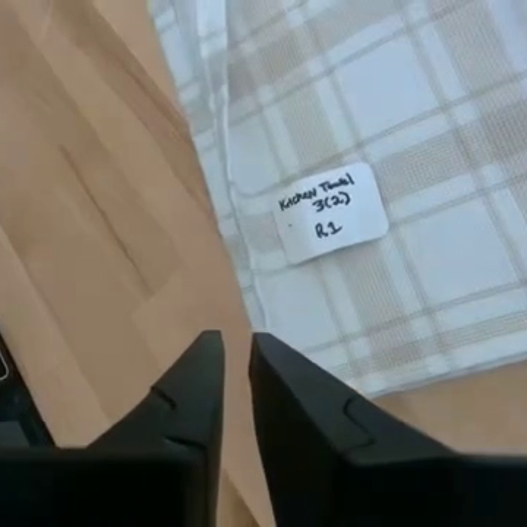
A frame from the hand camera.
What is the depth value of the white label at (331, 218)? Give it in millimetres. 216 mm.
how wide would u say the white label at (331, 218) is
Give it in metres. 0.047 m.
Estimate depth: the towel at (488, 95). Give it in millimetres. 189 mm.
